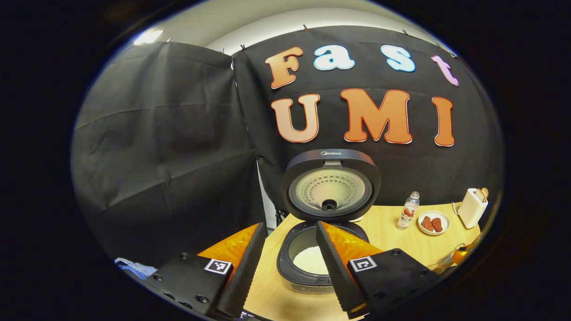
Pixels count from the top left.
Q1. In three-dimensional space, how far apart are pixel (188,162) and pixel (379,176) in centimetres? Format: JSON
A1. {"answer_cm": 77.3}

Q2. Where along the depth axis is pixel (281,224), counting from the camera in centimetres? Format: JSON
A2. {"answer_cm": 67.2}

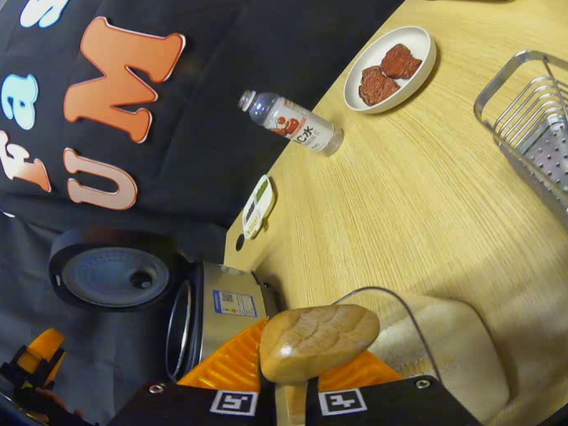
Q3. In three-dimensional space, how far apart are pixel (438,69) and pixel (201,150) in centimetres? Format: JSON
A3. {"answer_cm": 62.9}

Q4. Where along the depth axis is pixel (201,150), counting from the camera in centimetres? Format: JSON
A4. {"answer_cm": 71.1}

